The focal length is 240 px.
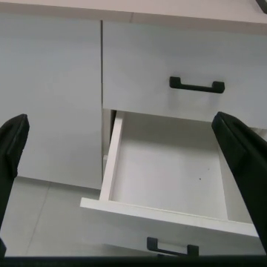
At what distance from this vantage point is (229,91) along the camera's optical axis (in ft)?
1.683

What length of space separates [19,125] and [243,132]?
0.103m

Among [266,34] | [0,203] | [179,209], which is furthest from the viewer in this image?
[179,209]

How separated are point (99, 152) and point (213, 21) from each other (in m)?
0.452

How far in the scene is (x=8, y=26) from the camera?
0.433 meters

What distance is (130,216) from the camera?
1.421 ft

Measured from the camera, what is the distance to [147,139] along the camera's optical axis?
29.44 inches

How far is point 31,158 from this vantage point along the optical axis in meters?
0.778

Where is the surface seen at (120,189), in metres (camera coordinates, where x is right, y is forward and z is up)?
(-0.035, 0.640, -0.147)

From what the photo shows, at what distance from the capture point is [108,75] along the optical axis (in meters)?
0.503

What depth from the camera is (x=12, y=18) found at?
422mm

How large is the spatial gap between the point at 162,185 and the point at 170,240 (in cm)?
17.7

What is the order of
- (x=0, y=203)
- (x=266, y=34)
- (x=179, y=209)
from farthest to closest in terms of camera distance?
(x=179, y=209), (x=266, y=34), (x=0, y=203)

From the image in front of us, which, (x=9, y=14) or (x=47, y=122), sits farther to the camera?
(x=47, y=122)

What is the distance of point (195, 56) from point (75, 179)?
58.9cm

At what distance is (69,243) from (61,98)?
56.8 cm

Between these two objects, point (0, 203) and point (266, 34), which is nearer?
point (0, 203)

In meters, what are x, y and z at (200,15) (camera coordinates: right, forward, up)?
(0.101, 0.394, 0.183)

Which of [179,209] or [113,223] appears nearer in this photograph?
[113,223]

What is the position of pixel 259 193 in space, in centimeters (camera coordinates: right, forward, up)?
(4.8, 9.9, -2.3)

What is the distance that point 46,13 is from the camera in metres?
0.395

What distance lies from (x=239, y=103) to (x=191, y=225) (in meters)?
0.271

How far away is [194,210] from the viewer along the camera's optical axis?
2.058 feet
